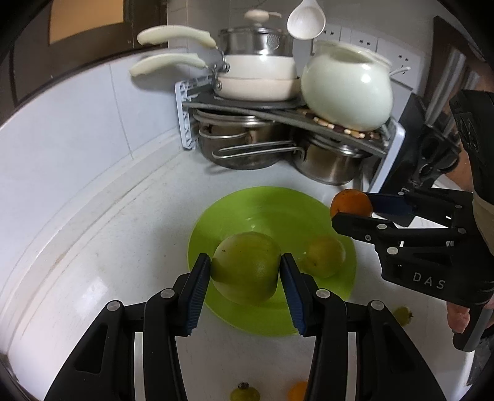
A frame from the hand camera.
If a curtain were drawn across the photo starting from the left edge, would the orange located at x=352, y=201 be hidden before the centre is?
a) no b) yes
a)
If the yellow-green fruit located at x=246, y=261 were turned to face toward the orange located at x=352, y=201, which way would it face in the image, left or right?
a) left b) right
b)
